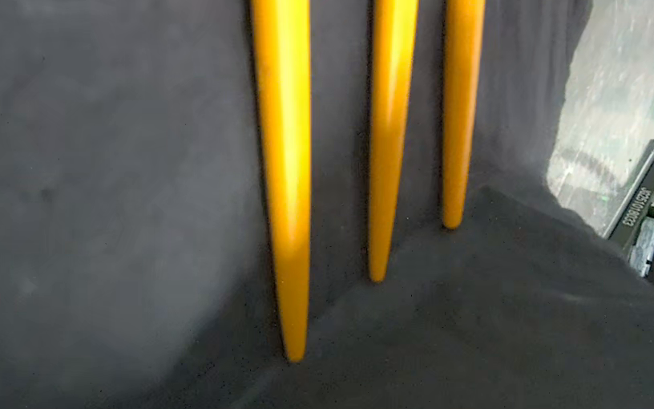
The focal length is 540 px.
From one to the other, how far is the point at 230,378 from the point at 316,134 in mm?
39

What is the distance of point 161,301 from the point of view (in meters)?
0.073

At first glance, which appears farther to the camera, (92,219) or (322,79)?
(322,79)

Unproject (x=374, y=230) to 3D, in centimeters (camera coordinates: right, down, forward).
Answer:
(0.9, 0.4, 10.8)

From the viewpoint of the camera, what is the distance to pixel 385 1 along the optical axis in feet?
0.286

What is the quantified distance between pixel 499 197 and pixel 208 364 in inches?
3.36

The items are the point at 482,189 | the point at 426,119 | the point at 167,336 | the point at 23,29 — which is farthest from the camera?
the point at 482,189

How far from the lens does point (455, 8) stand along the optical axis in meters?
0.108

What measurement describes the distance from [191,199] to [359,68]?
3.8 centimetres

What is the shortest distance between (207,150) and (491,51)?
85mm

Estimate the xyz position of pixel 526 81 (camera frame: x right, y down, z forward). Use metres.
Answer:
(0.054, -0.032, 0.145)

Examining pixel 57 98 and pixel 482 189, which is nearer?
pixel 57 98

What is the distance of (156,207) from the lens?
6.8cm

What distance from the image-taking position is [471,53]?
0.369 feet

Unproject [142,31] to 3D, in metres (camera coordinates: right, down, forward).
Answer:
(-0.021, -0.019, 0.059)

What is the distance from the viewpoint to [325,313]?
105 millimetres

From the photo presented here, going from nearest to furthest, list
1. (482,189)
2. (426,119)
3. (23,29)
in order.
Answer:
1. (23,29)
2. (426,119)
3. (482,189)

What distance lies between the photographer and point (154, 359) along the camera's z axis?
7.6 cm

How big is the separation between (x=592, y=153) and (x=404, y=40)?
0.608 feet

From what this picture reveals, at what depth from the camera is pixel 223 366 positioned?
3.42 inches

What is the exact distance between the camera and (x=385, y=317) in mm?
109
